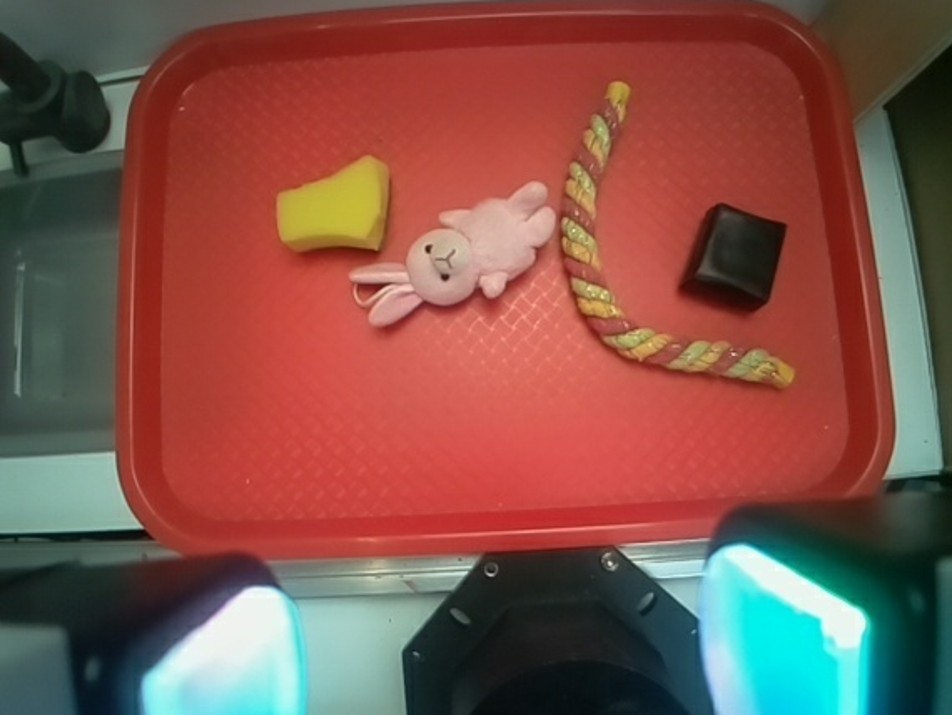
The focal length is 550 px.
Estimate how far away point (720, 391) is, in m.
0.312
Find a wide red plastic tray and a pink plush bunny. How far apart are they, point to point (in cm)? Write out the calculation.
Wide red plastic tray: at (186, 466), depth ≈ 30.3 cm
Pink plush bunny: at (461, 263), depth ≈ 29.8 cm
Offset in the image plane ≈ 19.2 cm
Depth offset = 30.3 - 29.8 = 0.5 cm
Total distance = sqrt(offset in the image plane^2 + depth offset^2) = sqrt(19.2^2 + 0.5^2) = 19.2 cm
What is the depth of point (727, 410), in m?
0.311
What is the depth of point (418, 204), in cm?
31.9
